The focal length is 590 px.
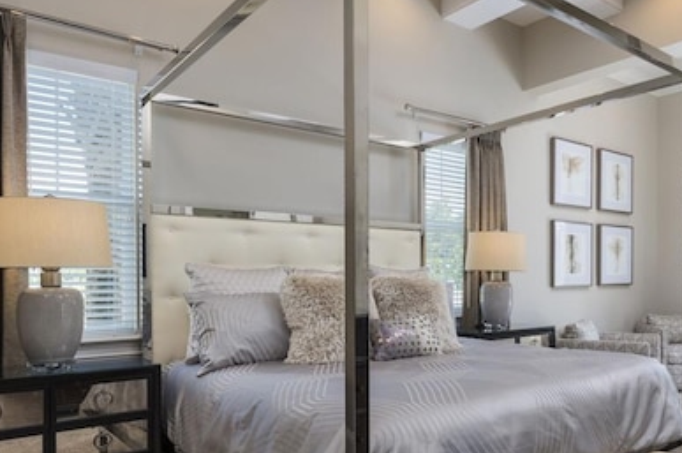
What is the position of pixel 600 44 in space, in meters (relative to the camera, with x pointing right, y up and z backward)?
(2.04, 1.43, -4.50)

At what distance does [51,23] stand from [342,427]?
2494 millimetres

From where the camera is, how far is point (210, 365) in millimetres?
2651

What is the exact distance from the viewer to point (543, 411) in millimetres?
1967

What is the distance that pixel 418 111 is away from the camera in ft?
14.4

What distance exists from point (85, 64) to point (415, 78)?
7.28 ft

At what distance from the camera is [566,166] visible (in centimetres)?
542

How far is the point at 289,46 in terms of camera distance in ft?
12.7

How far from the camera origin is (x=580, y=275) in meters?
5.48

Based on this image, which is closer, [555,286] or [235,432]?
[235,432]

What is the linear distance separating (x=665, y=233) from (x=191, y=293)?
544cm

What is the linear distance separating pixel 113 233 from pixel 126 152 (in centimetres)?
44

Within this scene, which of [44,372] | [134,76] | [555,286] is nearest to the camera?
[44,372]

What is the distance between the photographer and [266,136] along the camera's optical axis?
12.3 feet

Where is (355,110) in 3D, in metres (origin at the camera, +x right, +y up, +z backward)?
(0.04, 0.30, -1.55)

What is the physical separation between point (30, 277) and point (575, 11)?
8.88ft

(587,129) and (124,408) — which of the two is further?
(587,129)

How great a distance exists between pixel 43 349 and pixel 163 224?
892mm

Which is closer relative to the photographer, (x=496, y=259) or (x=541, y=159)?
(x=496, y=259)

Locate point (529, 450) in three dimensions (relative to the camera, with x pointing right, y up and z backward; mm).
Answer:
(642, -762, -1883)

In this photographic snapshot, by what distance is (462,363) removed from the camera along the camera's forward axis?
8.46 ft

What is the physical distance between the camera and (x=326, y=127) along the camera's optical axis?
12.4ft

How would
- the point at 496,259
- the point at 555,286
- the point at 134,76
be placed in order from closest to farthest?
1. the point at 134,76
2. the point at 496,259
3. the point at 555,286
